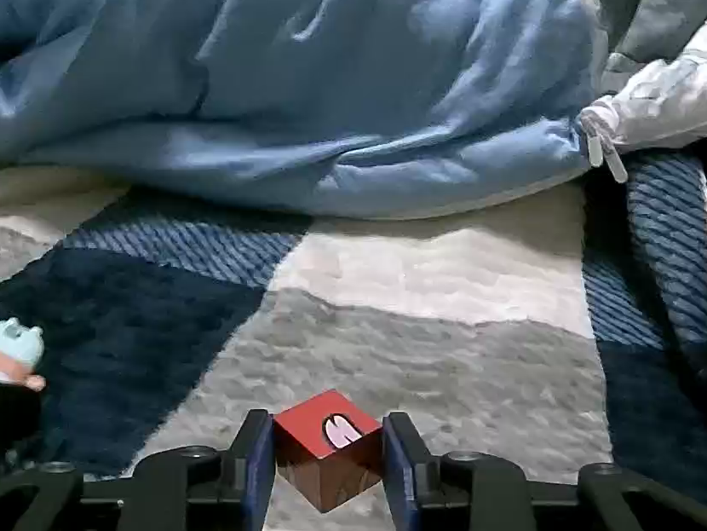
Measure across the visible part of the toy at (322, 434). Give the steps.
Real size ≈ 2.5 cm
Edge pixels: (305, 400), (353, 496)
Apparent size = √((353 - 305)² + (496 - 400)²) = 107 px
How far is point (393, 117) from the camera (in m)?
0.379
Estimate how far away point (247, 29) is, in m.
0.360
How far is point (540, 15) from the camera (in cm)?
34.9
